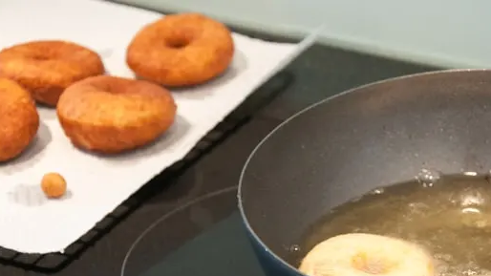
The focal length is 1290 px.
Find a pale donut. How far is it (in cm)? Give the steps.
Location: (371, 265)
Endpoints: (305, 258), (435, 272)
Apparent span = sqrt((435 - 305)**2 + (272 - 258)**2) = 131 px
Real span ~ 8.6 cm
Distance from the camera = focal length * real span / apparent span = 1290 * 8.6 / 131 = 84.7 cm
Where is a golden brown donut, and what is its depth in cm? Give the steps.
Location: (115, 114)
Endpoints: (57, 115), (175, 111)
Apparent span = sqrt((175 - 57)**2 + (115 - 111)**2) = 118 px
Real span ~ 9.6 cm
Distance from the camera = focal length * real span / apparent span = 1290 * 9.6 / 118 = 104.9 cm
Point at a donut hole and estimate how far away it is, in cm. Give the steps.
Location: (373, 264)
Endpoints: (352, 261), (394, 266)
Apparent span = sqrt((394 - 352)**2 + (266 - 261)**2) = 42 px
Real span ~ 2.9 cm
Distance from the camera = focal length * real span / apparent span = 1290 * 2.9 / 42 = 89.1 cm
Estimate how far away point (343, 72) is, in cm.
120.2
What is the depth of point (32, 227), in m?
0.983
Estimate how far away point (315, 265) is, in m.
0.849
